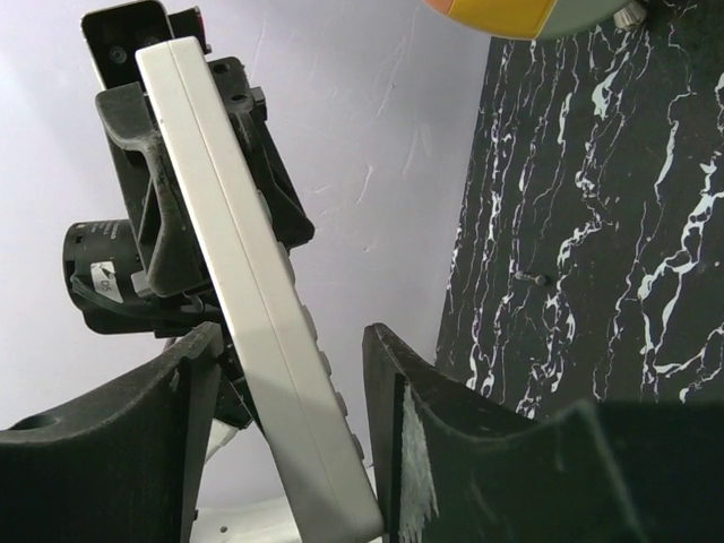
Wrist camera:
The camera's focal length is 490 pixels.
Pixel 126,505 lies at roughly 7 centimetres from the camera.
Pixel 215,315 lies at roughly 31 centimetres from the camera.
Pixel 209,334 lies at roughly 14 centimetres from the camera.
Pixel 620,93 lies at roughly 46 centimetres from the camera.
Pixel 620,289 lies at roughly 43 centimetres from the camera.
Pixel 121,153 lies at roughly 21 centimetres from the camera.
